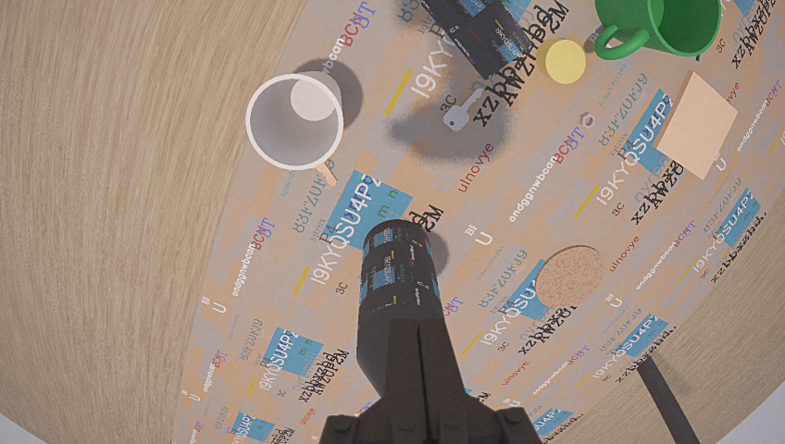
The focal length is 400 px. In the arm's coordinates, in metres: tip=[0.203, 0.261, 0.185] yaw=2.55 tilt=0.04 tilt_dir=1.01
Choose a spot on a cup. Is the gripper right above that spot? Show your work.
Cup: pixel (296, 119)
Where the gripper would land: (394, 128)
Error right in the image ≈ -0.081 m
Error up in the image ≈ 0.013 m
Image right, in the arm's axes = (cos(yaw), sin(yaw)) = (cos(2.55), sin(2.55)) = (-0.830, 0.558)
Image up, in the arm's axes = (-sin(yaw), cos(yaw)) = (-0.558, -0.830)
Move = error right · image right + error up · image up = -0.081 · (-0.830, 0.558) + 0.013 · (-0.558, -0.830) = (0.060, -0.056) m
Target = tip + move = (0.203, 0.261) + (0.060, -0.056) = (0.263, 0.205) m
Distance to move = √(0.060² + (-0.056)²) = 0.082 m
Lined up (within 0.02 m)? 0.082 ≥ 0.02, so no
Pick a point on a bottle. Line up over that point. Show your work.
Bottle: pixel (392, 289)
Where the gripper would land: (394, 128)
Error right in the image ≈ -0.003 m
Error up in the image ≈ -0.090 m
Image right, in the arm's axes = (cos(yaw), sin(yaw)) = (cos(2.55), sin(2.55)) = (-0.830, 0.558)
Image up, in the arm's axes = (-sin(yaw), cos(yaw)) = (-0.558, -0.830)
Move = error right · image right + error up · image up = -0.003 · (-0.830, 0.558) + (-0.090) · (-0.558, -0.830) = (0.053, 0.073) m
Target = tip + move = (0.203, 0.261) + (0.053, 0.073) = (0.256, 0.334) m
Distance to move = √(0.053² + 0.073²) = 0.090 m
Lined up before moving (within 0.02 m)? 0.090 ≥ 0.02, so no
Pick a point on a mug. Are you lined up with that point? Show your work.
Mug: pixel (670, 18)
Where the gripper would land: (394, 128)
Error right in the image ≈ 0.251 m
Error up in the image ≈ 0.124 m
Image right, in the arm's axes = (cos(yaw), sin(yaw)) = (cos(2.55), sin(2.55)) = (-0.830, 0.558)
Image up, in the arm's axes = (-sin(yaw), cos(yaw)) = (-0.558, -0.830)
Move = error right · image right + error up · image up = 0.251 · (-0.830, 0.558) + 0.124 · (-0.558, -0.830) = (-0.278, 0.037) m
Target = tip + move = (0.203, 0.261) + (-0.278, 0.037) = (-0.075, 0.298) m
Distance to move = √((-0.278)² + 0.037²) = 0.280 m
Lined up (within 0.02 m)? 0.280 ≥ 0.02, so no
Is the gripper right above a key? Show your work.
Key: pixel (460, 112)
Where the gripper would land: (394, 128)
Error right in the image ≈ 0.056 m
Error up in the image ≈ 0.015 m
Image right, in the arm's axes = (cos(yaw), sin(yaw)) = (cos(2.55), sin(2.55)) = (-0.830, 0.558)
Image up, in the arm's axes = (-sin(yaw), cos(yaw)) = (-0.558, -0.830)
Move = error right · image right + error up · image up = 0.056 · (-0.830, 0.558) + 0.015 · (-0.558, -0.830) = (-0.055, 0.019) m
Target = tip + move = (0.203, 0.261) + (-0.055, 0.019) = (0.148, 0.280) m
Distance to move = √((-0.055)² + 0.019²) = 0.058 m
Lined up (within 0.02 m)? 0.058 ≥ 0.02, so no
